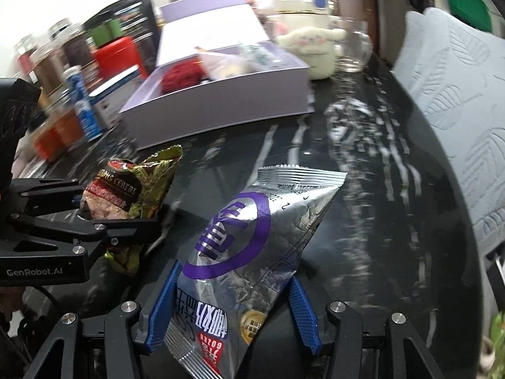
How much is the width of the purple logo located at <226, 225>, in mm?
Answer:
26 millimetres
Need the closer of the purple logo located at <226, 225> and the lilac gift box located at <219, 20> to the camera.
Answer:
the purple logo
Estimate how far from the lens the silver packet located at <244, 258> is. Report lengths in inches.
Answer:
3.7 inches
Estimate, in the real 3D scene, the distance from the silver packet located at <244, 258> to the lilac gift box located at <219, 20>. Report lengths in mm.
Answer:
529 millimetres
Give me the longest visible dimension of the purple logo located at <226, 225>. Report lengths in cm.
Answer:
4.7 centimetres
